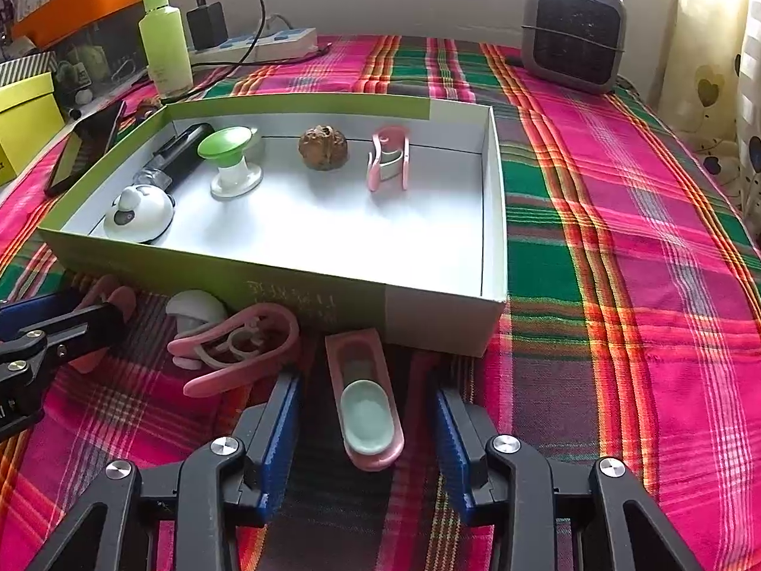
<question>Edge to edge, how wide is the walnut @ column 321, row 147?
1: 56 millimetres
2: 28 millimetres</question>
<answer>2</answer>
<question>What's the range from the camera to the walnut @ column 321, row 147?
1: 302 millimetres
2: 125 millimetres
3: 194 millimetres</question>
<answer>3</answer>
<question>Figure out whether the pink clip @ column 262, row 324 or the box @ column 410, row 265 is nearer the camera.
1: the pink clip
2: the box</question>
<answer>1</answer>
